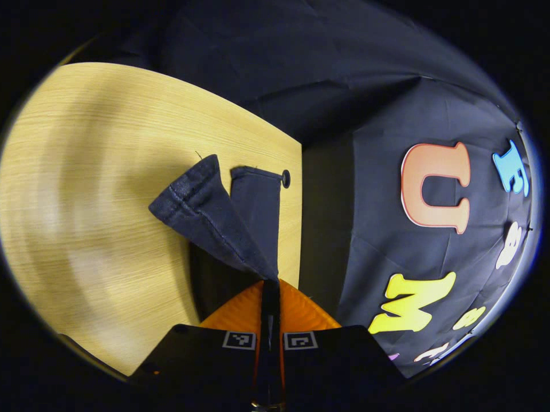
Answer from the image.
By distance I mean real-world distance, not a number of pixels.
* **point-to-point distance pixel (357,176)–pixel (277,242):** 29.7 centimetres
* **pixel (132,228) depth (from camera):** 14.0 centimetres
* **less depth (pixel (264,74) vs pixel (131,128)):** Pixel (131,128)
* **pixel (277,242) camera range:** 42.9 centimetres
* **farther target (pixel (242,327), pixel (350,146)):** Pixel (350,146)
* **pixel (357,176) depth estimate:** 46.9 centimetres
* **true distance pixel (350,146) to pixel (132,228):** 53.5 centimetres
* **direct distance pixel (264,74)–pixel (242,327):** 65.0 centimetres
